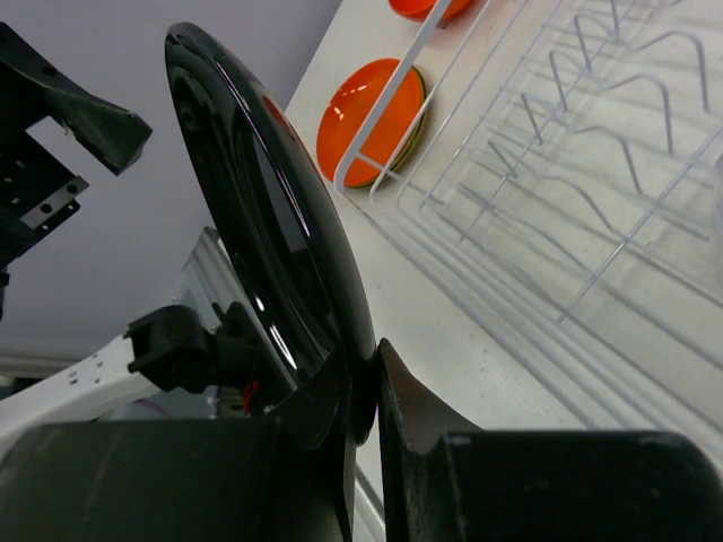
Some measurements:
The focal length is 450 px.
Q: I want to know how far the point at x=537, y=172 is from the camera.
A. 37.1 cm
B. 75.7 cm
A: A. 37.1 cm
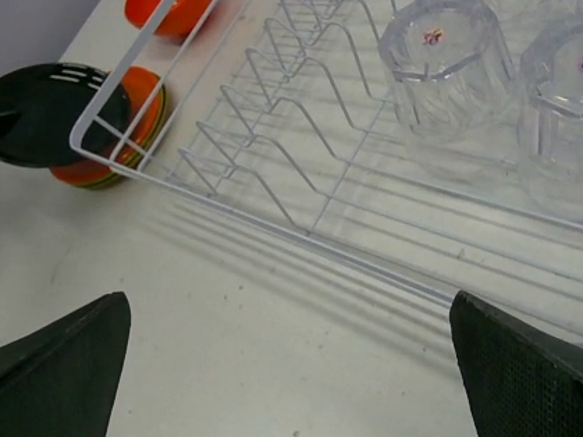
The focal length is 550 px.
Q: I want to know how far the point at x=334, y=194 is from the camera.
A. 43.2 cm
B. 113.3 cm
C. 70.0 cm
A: A. 43.2 cm
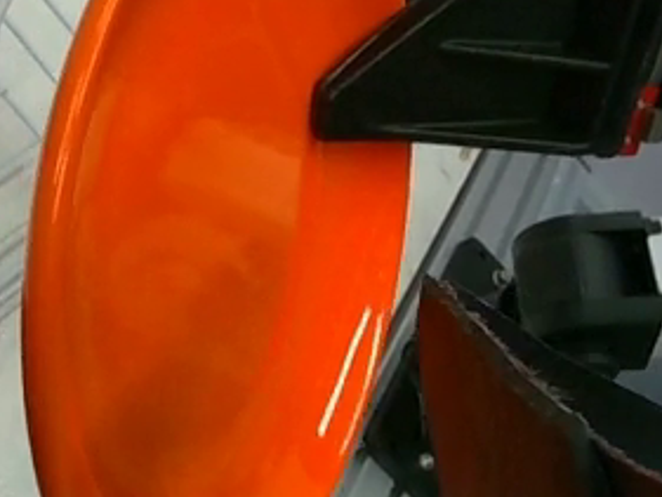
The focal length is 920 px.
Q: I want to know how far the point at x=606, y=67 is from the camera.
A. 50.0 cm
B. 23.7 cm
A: B. 23.7 cm
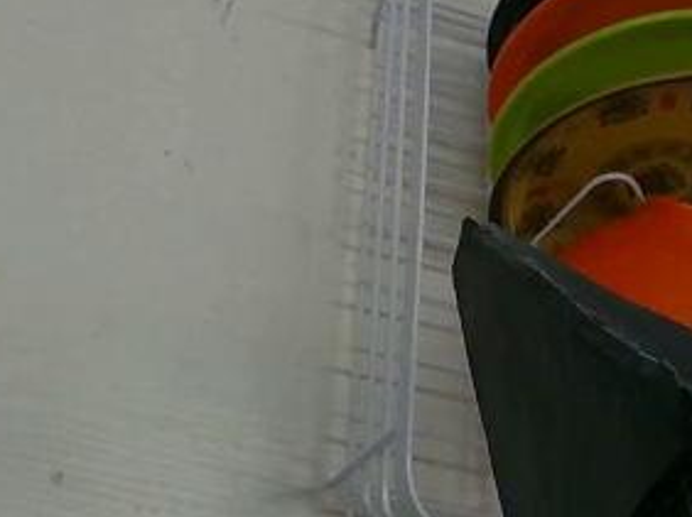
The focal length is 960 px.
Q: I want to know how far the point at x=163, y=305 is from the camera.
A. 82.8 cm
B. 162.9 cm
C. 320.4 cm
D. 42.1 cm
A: D. 42.1 cm
